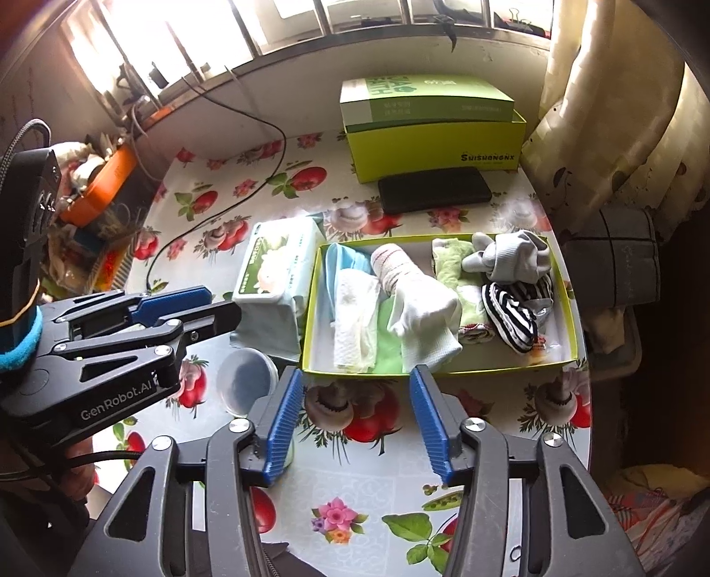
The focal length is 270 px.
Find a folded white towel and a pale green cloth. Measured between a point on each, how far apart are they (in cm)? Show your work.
Folded white towel: pixel (355, 320), depth ≈ 26.4 cm
Pale green cloth: pixel (448, 262), depth ≈ 26.6 cm
Gap in the image plane ≈ 11.2 cm
Depth gap = 26.6 − 26.4 = 0.2 cm
Total distance = √(gap in the image plane² + depth gap²) = √(11.2² + 0.2²) = 11.2 cm
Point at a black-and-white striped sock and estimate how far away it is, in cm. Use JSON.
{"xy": [510, 315], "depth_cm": 21.7}
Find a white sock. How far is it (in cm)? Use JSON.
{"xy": [426, 320], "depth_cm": 21.6}
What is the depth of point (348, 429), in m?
0.259
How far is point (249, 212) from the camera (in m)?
0.441
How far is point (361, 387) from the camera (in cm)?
27.5
